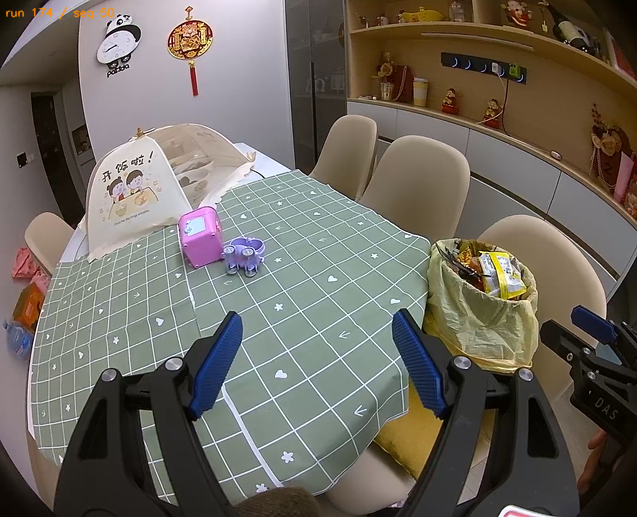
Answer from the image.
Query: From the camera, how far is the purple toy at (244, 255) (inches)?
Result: 15.1 in
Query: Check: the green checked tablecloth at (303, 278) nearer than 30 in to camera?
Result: Yes
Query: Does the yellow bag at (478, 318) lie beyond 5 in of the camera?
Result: Yes
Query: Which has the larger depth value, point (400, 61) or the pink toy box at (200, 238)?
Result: Point (400, 61)
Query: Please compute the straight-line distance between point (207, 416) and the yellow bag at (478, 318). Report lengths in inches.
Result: 15.6 in
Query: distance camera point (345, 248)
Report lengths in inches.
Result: 18.2 in
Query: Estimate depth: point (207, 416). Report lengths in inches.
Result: 8.9 in
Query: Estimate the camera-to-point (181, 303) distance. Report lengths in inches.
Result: 14.2 in
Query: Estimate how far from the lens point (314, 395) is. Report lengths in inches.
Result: 10.0 in
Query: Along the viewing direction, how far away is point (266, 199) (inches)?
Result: 24.9 in
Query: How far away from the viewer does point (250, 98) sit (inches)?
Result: 68.6 in
